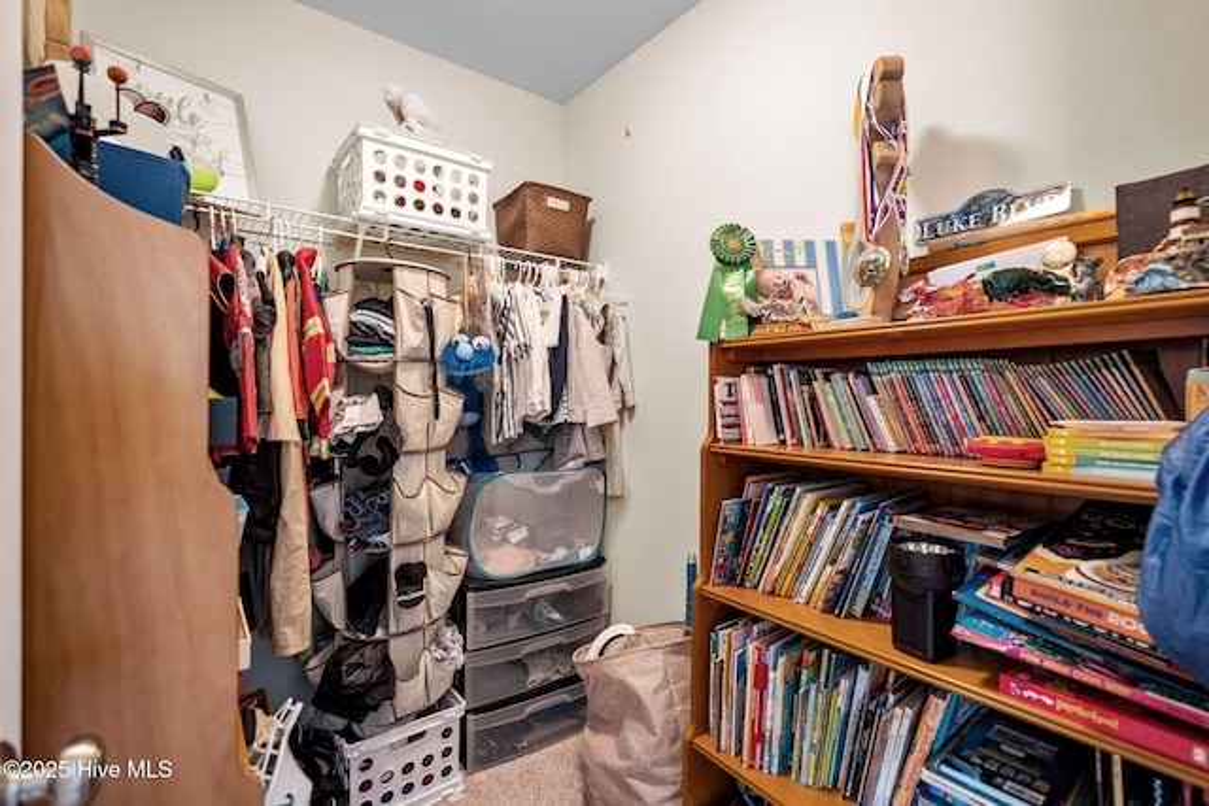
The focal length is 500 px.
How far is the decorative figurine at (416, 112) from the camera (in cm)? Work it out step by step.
Endpoints: (388, 85), (438, 140)
True size ≈ 26.9 cm
Size in the image = sqrt((438 - 388)^2 + (140 - 85)^2) = 74 px
Distance from the camera = focal length * true size / size in the image = 500 * 26.9 / 74 = 181.8 cm
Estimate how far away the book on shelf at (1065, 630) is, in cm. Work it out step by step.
Endpoints: (958, 601), (1202, 687)
True size ≈ 41.3 cm
Size in the image = sqrt((1202 - 958)^2 + (687 - 601)^2) = 259 px
Distance from the camera = focal length * true size / size in the image = 500 * 41.3 / 259 = 79.7 cm
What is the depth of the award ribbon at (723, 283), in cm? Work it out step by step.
Endpoints: (735, 222), (718, 341)
True size ≈ 32.9 cm
Size in the image = sqrt((735 - 718)^2 + (341 - 222)^2) = 120 px
Distance from the camera = focal length * true size / size in the image = 500 * 32.9 / 120 = 137.1 cm
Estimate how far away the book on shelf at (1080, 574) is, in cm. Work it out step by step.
Endpoints: (1136, 505), (1136, 643)
True size ≈ 22.5 cm
Size in the image = 643 - 505 = 138 px
Distance from the camera = focal length * true size / size in the image = 500 * 22.5 / 138 = 81.5 cm
